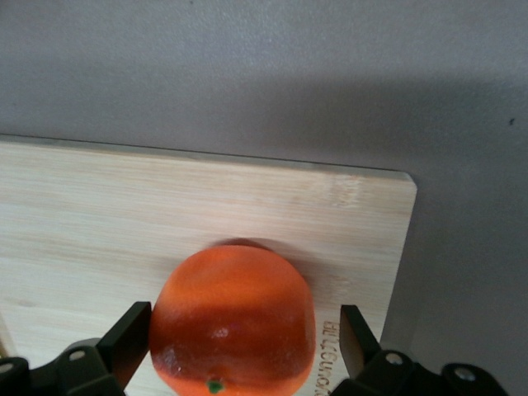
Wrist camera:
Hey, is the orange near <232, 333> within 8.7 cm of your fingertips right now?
yes

